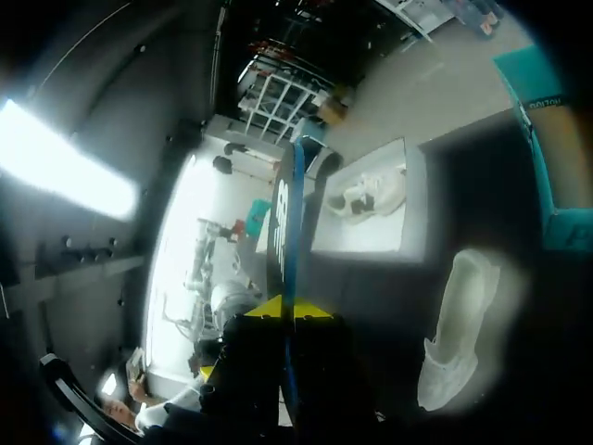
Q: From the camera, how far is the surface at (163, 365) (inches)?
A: approx. 126.8 inches
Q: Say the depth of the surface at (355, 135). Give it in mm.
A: approx. 2305 millimetres
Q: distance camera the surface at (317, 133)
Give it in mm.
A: approx. 3327 millimetres
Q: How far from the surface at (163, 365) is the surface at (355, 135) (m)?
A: approx. 6.407 metres
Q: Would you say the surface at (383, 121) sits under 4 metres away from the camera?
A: yes
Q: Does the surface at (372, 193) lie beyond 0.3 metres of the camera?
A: yes
